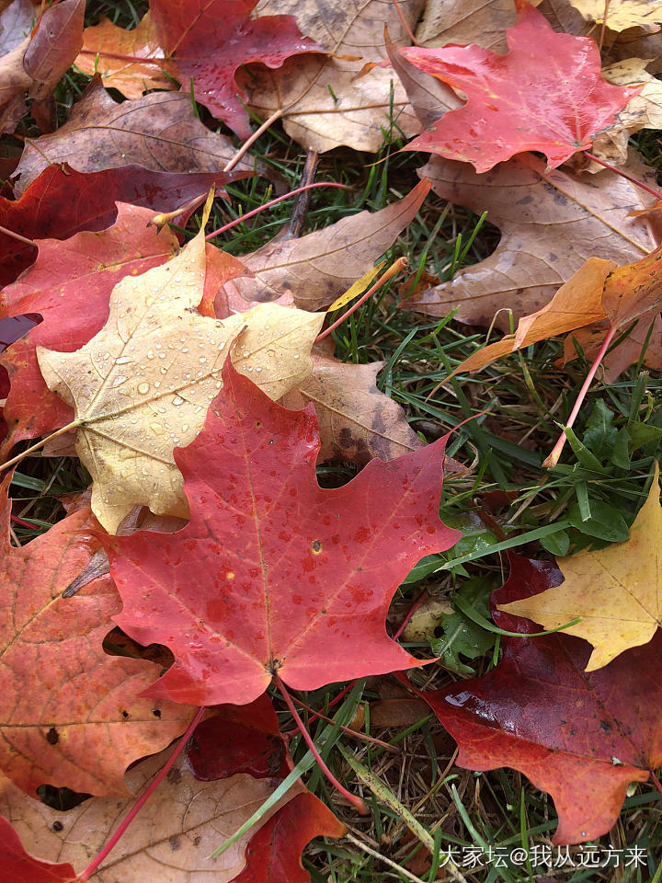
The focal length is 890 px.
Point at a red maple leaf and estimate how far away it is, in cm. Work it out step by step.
Pixel: (277, 556)
Edges: (142, 642), (445, 441)
Span in the image = √((445 - 142)² + (642 - 441)²) = 364 px
True span ≈ 10.9 cm
Depth = focal length · true span / span in the image = 890 · 10.9 / 364 = 26.7 cm
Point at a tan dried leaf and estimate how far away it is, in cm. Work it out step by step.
Pixel: (165, 379)
Edges: (87, 467), (261, 304)
Span in the image = √((261 - 87)² + (467 - 304)²) = 238 px
True span ≈ 7.6 cm
Depth = focal length · true span / span in the image = 890 · 7.6 / 238 = 28.4 cm
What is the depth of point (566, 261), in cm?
32.8
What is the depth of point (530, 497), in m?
0.329
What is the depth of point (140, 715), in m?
0.270
